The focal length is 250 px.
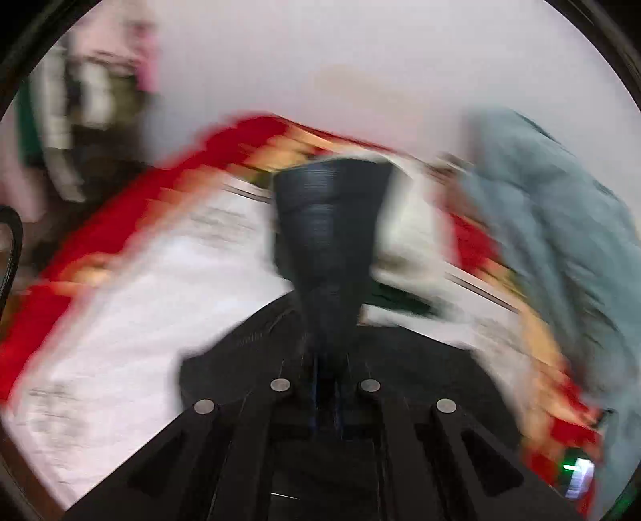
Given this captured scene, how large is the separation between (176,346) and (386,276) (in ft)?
1.110

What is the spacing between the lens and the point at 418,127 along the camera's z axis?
874 mm

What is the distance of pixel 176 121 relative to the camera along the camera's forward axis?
1098 millimetres

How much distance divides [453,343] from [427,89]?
0.962 m

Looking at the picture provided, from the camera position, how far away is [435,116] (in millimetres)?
811

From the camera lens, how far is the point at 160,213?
19.35 inches

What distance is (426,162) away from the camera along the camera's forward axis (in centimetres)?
90.4

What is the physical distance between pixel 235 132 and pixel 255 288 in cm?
77.6

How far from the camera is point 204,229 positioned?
0.485m

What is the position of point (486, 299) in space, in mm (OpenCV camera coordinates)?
(381, 65, 477)

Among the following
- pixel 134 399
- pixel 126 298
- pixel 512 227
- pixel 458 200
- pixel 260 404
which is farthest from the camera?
pixel 458 200

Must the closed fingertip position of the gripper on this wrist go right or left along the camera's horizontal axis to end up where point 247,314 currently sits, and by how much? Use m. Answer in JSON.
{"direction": "left", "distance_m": 0.116}

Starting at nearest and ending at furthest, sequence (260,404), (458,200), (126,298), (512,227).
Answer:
(260,404) → (126,298) → (512,227) → (458,200)

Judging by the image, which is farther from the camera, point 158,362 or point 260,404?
point 158,362

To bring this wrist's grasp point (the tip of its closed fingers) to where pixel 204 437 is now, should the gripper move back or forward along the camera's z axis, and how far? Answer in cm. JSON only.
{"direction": "back", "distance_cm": 8.1}

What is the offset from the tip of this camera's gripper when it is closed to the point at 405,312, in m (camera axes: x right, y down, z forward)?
(0.148, 0.038, 0.285)

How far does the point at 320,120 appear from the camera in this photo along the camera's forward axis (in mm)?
973

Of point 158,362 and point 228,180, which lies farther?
point 228,180

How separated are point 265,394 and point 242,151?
2.803 feet

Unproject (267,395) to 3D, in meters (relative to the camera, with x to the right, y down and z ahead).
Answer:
(-0.017, 0.040, 0.071)

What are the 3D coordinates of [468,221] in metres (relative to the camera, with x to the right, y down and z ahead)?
(0.475, -0.163, 0.689)

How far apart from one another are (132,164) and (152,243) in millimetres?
1601

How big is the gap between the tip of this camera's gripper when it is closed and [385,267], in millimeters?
260

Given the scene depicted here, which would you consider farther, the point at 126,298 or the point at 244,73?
the point at 244,73

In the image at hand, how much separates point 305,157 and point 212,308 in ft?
2.060

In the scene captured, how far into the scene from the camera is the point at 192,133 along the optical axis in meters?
1.148

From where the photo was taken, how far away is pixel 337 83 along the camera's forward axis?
82.5 cm
